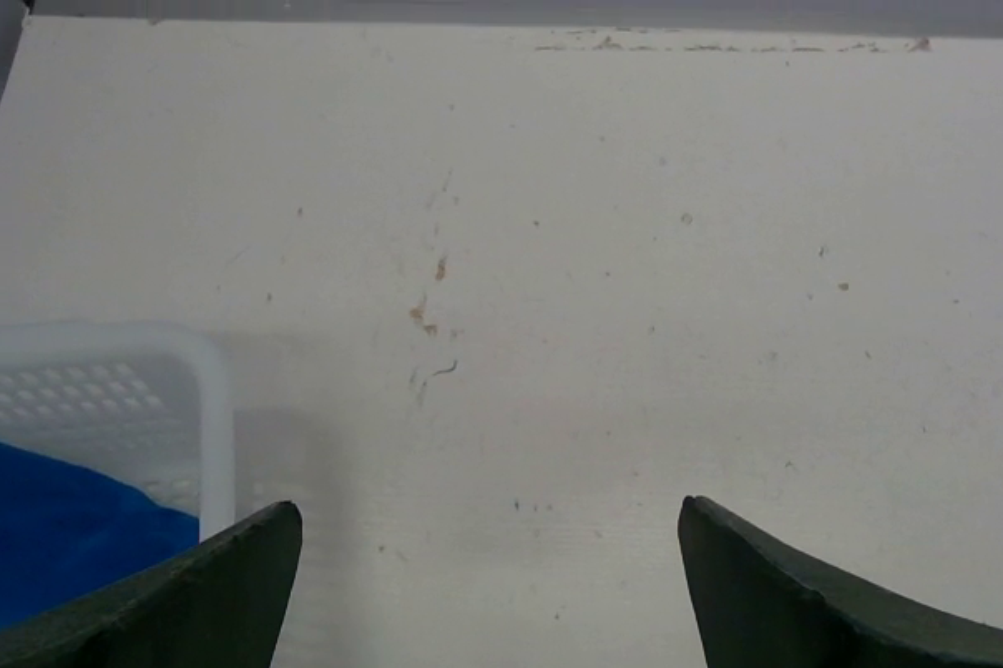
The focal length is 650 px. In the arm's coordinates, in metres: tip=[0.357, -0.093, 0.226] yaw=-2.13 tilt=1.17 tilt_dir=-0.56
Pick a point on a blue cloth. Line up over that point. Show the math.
Blue cloth: at (68, 530)
Where the gripper would land: (508, 577)
Gap right in the image ≈ -0.200 m
Gap up in the image ≈ 0.015 m
Image right, in the arm's axes = (cos(yaw), sin(yaw)) = (cos(-2.13), sin(-2.13)) = (-0.531, -0.848)
Image up, in the arm's axes = (-sin(yaw), cos(yaw)) = (0.848, -0.531)
Move = gap right · image right + gap up · image up = -0.200 · (-0.531, -0.848) + 0.015 · (0.848, -0.531) = (0.119, 0.162) m
Target = tip + move = (0.357, -0.093) + (0.119, 0.162) = (0.476, 0.069) m
Distance to move = √(0.119² + 0.162²) = 0.201 m
Lined up already (within 0.02 m)? 0.201 ≥ 0.02, so no
